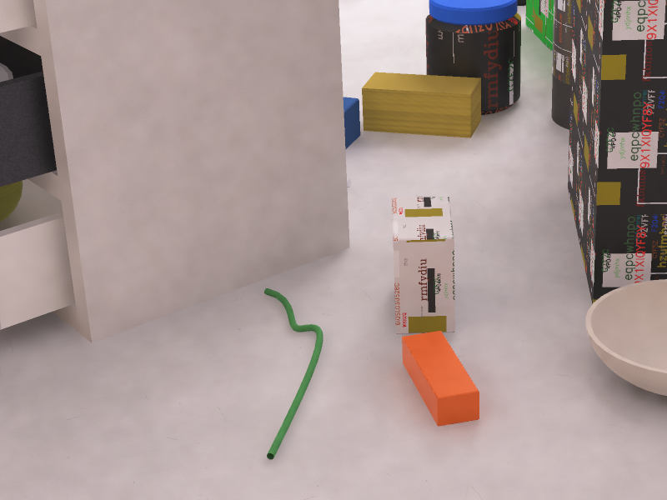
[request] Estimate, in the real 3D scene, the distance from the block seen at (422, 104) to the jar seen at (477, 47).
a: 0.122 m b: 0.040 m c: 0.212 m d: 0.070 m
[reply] d
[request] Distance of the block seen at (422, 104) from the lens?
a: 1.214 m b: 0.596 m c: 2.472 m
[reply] a
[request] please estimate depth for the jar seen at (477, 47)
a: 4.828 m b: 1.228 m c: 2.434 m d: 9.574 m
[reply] b
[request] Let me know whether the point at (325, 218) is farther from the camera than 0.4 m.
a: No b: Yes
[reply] b
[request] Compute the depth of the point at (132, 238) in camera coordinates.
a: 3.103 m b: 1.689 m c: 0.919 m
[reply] c
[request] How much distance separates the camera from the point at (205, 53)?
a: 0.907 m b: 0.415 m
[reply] a
